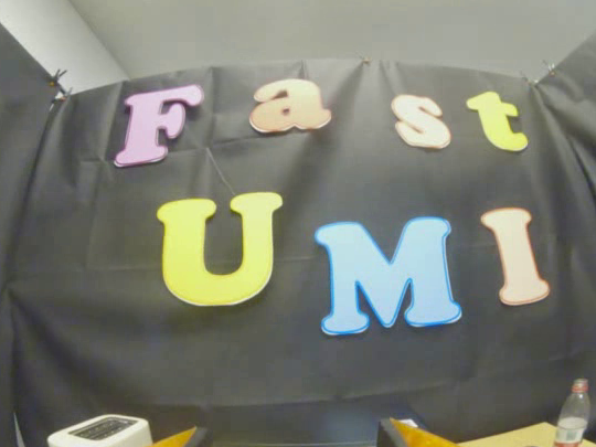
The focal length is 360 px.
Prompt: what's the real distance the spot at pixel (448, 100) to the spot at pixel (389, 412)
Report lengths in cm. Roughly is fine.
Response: It's about 119 cm.

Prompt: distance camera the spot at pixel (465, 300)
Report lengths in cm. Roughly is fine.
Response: Close to 85 cm.

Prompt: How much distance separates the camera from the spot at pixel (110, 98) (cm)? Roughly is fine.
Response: About 117 cm from the camera.

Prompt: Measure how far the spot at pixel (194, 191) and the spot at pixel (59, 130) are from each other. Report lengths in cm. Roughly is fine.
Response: Approximately 67 cm.

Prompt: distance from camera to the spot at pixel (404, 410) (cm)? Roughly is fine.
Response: That's 55 cm.

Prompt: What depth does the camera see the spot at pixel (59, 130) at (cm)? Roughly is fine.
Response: About 107 cm from the camera.

